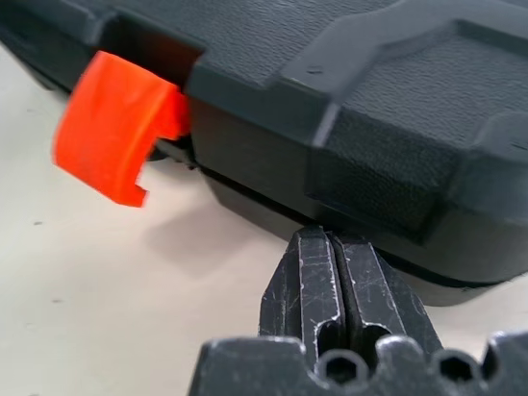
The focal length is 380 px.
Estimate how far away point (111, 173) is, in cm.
10.0
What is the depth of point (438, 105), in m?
0.08
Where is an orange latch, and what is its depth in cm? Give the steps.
Location: (123, 108)
Opposite edges: (86, 182), (154, 74)
Size in the image = sqrt((154 - 86)**2 + (182 - 74)**2) = 128 px
Actual size ~ 3.6 cm
Depth = focal length * actual size / size in the image = 380 * 3.6 / 128 = 10.7 cm
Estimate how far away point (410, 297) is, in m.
0.07
